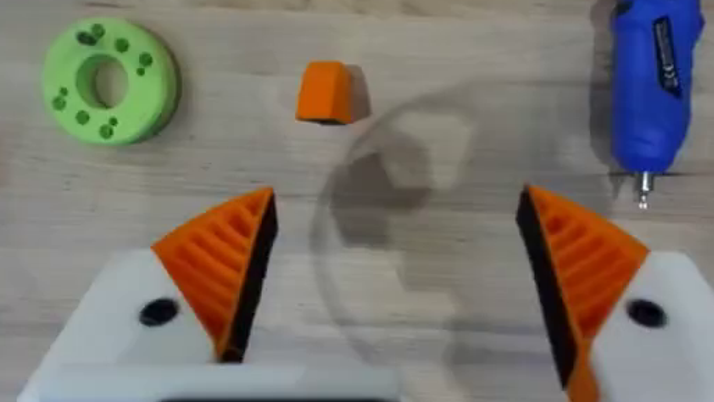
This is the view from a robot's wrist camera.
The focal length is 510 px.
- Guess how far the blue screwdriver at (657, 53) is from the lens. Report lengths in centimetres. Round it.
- About 30 centimetres
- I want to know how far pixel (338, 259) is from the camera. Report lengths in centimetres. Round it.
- About 38 centimetres
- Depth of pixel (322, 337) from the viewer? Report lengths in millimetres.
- About 386 millimetres
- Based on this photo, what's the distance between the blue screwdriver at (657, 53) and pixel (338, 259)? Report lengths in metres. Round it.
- About 0.25 metres
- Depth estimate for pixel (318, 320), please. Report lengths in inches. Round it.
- About 15 inches
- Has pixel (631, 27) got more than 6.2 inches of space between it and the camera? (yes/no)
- Yes
